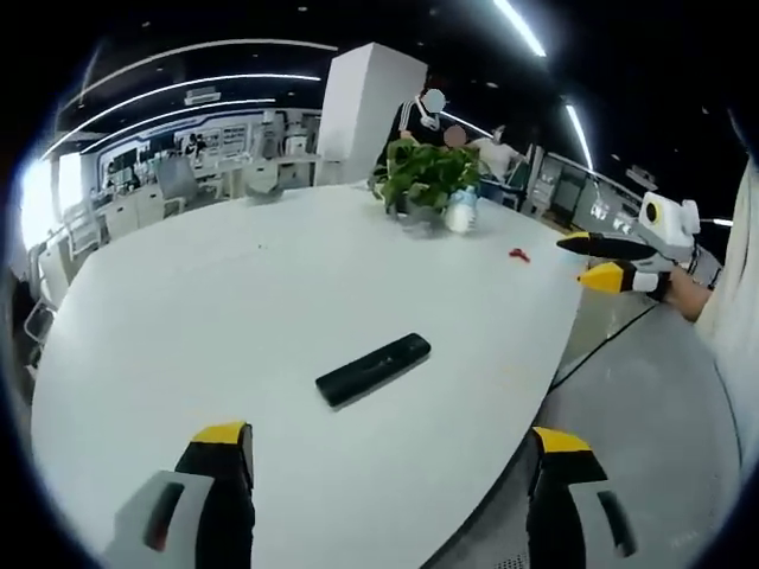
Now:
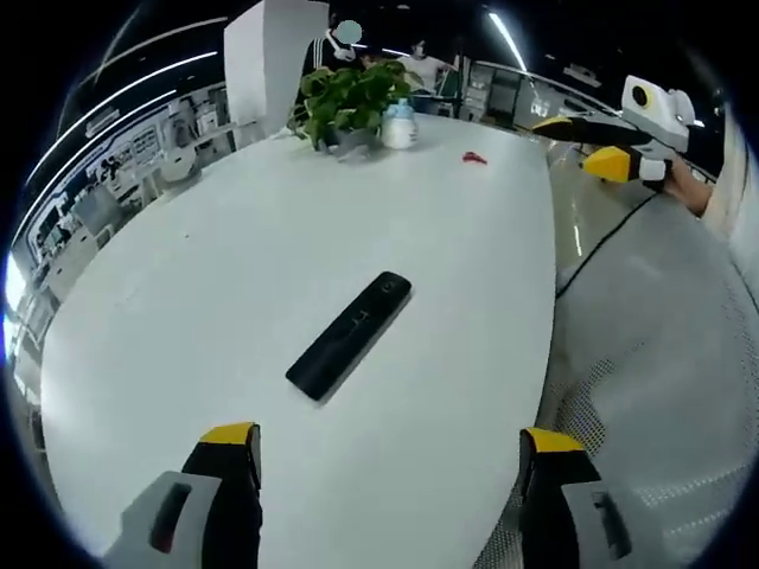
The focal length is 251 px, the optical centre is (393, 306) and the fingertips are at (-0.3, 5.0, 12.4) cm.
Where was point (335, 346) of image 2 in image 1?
[359, 373]
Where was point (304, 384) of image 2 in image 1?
[328, 391]
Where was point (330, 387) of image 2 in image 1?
[347, 399]
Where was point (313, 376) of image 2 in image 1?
[337, 388]
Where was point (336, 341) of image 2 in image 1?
[362, 370]
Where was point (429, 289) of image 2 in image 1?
[446, 355]
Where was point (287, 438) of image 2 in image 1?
[300, 430]
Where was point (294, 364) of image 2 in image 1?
[325, 375]
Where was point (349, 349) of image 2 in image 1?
[370, 378]
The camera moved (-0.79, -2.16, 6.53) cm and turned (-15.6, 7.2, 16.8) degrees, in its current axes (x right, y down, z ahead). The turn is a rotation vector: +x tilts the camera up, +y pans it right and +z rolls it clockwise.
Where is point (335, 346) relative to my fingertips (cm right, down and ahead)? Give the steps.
Same point in image 1: (359, 373)
Lens distortion: small
Without the rotation = (359, 373) rotated by (15.6, -7.2, -16.8) degrees = (339, 316)
Shift in y = 316 - 346 = -30 px
Pixels from centre = 316 - 306 = 10 px
Depth = (focal length * move down - pixels from centre * move ahead) / shift = (251 * (-2.16) - 10 * 6.53) / (-30) = (-542.16 - 65.3) / (-30) = -607.46 / (-30) = 20.2 cm
Right of the camera ~ -4.8 cm
Down from the camera ~ 3.4 cm
From the fingertips = (right, down, depth) - fingertips = (-4.8, 3.4, 20.2) - (-0.3, 5.0, 12.4) = (-4.5, -1.6, 7.8) cm
Is that point where the fingertips would close? no
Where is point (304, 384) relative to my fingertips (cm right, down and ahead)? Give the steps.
Same point in image 1: (328, 391)
Lens distortion: small
Without the rotation = (328, 391) rotated by (15.6, -7.2, -16.8) degrees = (316, 341)
Shift in y = 341 - 384 = -43 px
Pixels from centre = 341 - 306 = 35 px
Depth = (focal length * move down - pixels from centre * move ahead) / shift = (251 * (-2.16) - 35 * 6.53) / (-43) = (-542.16 - 228.55) / (-43) = -770.71 / (-43) = 17.9 cm
Right of the camera ~ -6.9 cm
Down from the camera ~ 6.1 cm
From the fingertips = (right, down, depth) - fingertips = (-6.9, 6.1, 17.9) - (-0.3, 5.0, 12.4) = (-6.6, 1.1, 5.5) cm
Is that point where the fingertips would close? no
